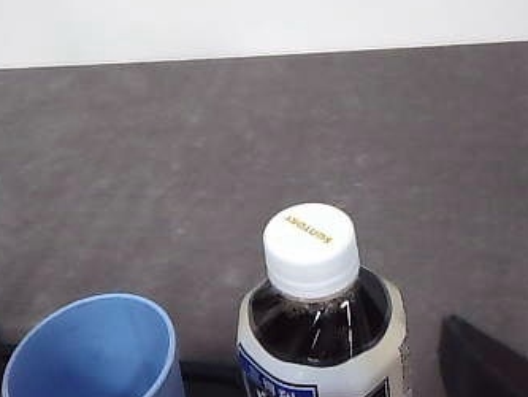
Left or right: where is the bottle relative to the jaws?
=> With respect to the fingers, the bottle is located on the right.
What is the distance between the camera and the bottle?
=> Relative to the camera, the bottle sits at a depth of 23.5 cm.
